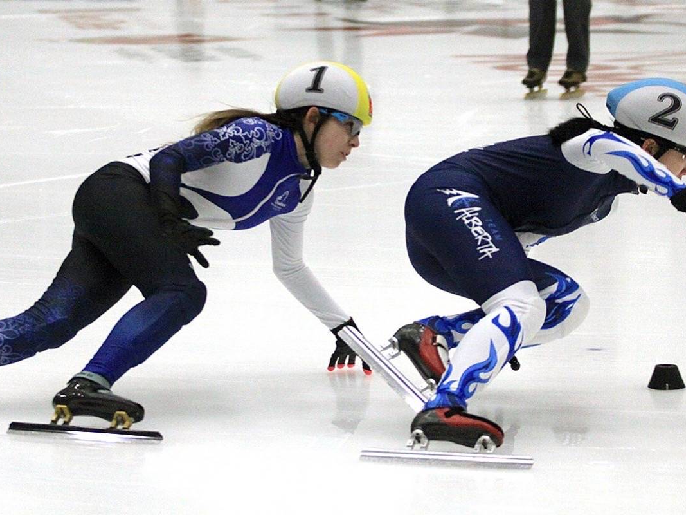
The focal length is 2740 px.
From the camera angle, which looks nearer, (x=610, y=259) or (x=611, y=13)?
(x=610, y=259)

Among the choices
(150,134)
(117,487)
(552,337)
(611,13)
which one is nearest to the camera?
(117,487)

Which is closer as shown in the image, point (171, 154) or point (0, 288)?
point (171, 154)

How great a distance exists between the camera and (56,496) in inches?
230

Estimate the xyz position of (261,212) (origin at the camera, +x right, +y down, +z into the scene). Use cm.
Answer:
(-21, -12, 703)

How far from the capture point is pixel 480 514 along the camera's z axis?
561 cm

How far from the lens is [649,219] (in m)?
12.0

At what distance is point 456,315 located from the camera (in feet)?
24.5

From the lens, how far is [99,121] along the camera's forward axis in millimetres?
17278

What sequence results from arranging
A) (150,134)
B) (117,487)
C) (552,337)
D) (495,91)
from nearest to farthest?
(117,487) → (552,337) → (150,134) → (495,91)

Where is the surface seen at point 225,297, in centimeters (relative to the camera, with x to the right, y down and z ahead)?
(-41, 14, 965)

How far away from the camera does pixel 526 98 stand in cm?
1882

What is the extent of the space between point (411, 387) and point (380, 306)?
7.52ft

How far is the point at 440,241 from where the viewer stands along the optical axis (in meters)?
6.81

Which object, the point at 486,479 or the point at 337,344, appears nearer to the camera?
the point at 486,479

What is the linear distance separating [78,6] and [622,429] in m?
28.4

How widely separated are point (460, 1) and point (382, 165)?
2034cm

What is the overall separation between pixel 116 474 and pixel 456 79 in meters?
14.9

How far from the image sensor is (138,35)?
91.4 feet

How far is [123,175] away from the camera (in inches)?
277

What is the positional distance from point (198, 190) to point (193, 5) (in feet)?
91.7

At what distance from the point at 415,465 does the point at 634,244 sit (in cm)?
498

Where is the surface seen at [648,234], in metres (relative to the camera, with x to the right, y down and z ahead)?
(1.27, -0.10, 11.42)
